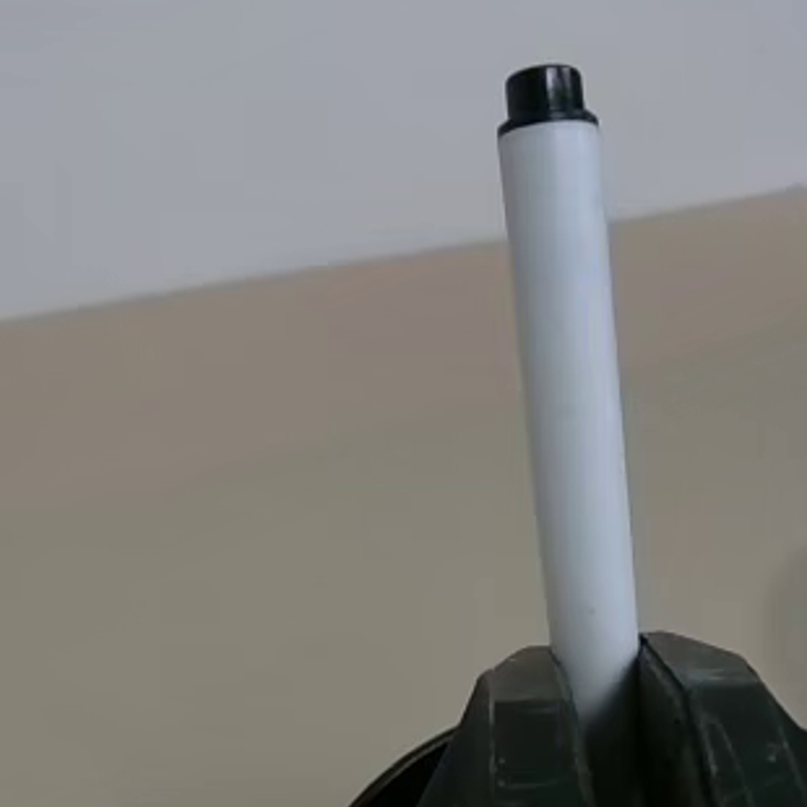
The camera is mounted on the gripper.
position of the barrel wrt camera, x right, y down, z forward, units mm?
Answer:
(7, -13, 96)
